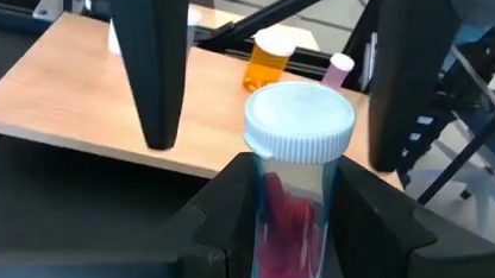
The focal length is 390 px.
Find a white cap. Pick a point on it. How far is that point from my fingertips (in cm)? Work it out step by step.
Where the fingertips would meet: pixel (292, 170), depth ≈ 11.0 cm
White cap: pixel (299, 113), depth ≈ 8.8 cm
Forward = object depth - fingertip depth = 8.8 - 11.0 = -2.2 cm
Right of the fingertips ≈ 0.0 cm
Down from the fingertips ≈ -1.7 cm
Total distance = √(forward² + right² + down²) = √((-2.2)² + 0.0² + (-1.7)²) = 2.8 cm
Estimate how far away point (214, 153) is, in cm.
35.5
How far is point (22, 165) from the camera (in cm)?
32.9
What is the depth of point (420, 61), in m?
0.085
